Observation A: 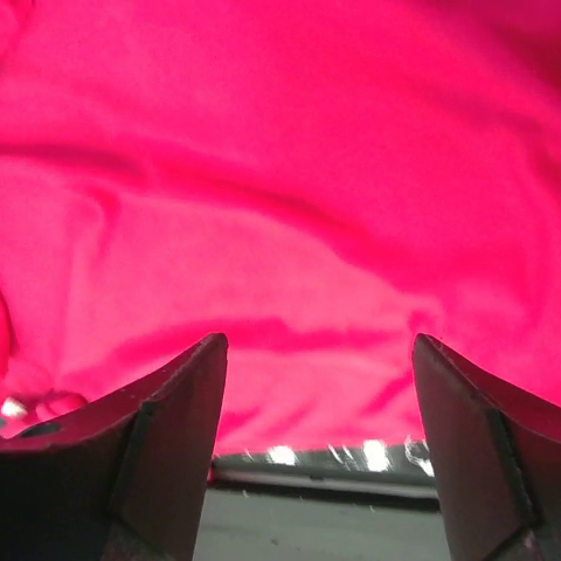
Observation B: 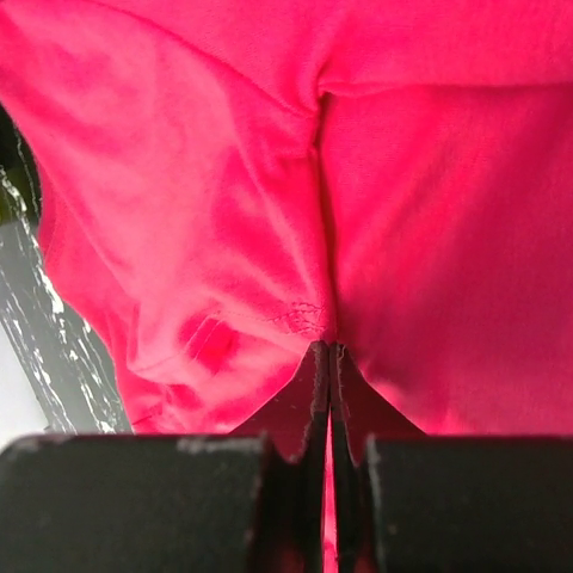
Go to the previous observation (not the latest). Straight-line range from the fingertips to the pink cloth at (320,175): ten centimetres.
